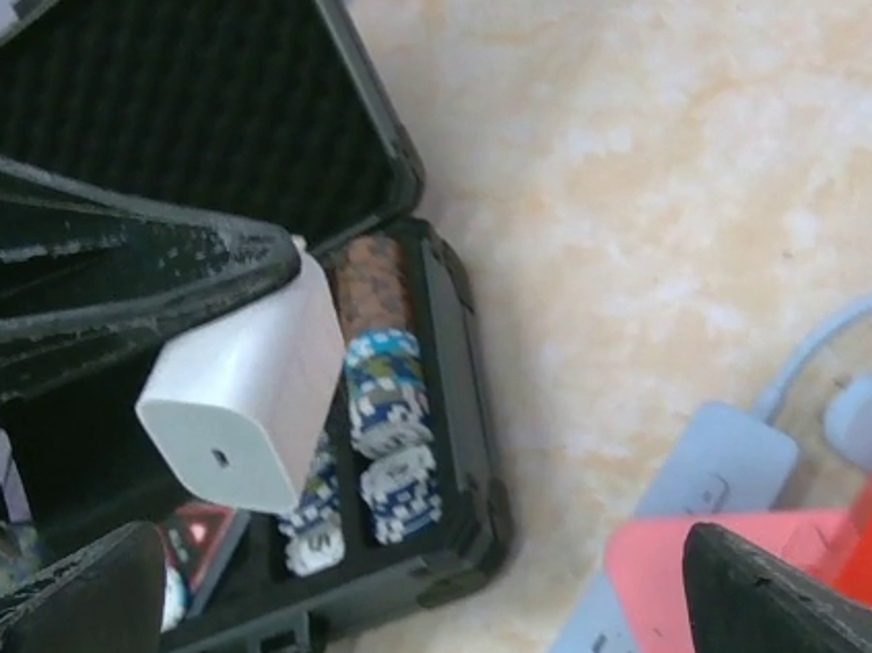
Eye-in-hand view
[request] To hide the white charger plug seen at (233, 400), which half of the photo should you cover, the right or left?
[reply] left
[request] Suppose two copies of the white charger plug slid sideways at the same speed in opposite directions. Which way, left or right, is the one that exits the photo first going?
[reply] left
